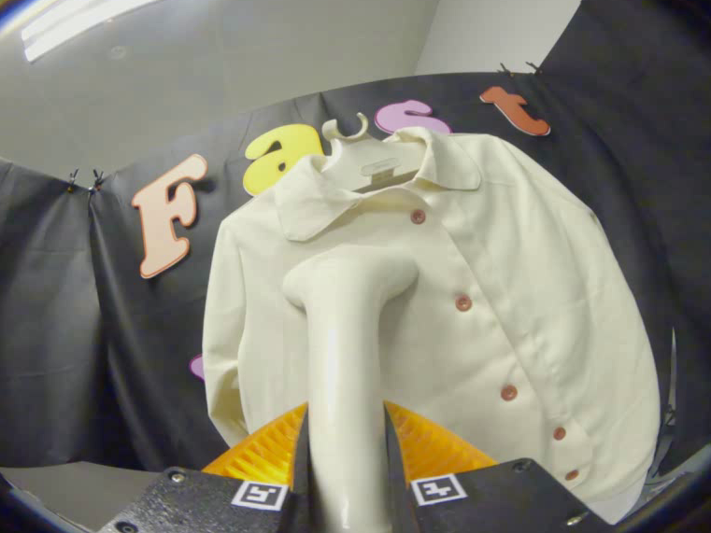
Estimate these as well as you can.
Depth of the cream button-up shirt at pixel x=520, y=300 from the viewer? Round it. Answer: 25 centimetres
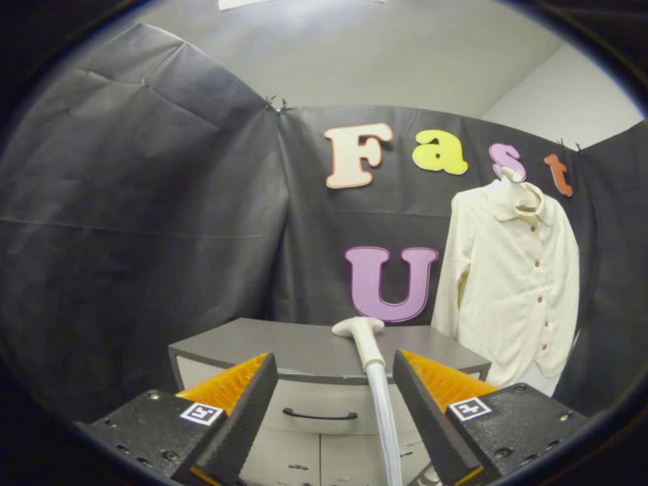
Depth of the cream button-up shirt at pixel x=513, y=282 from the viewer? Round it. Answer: 40 centimetres
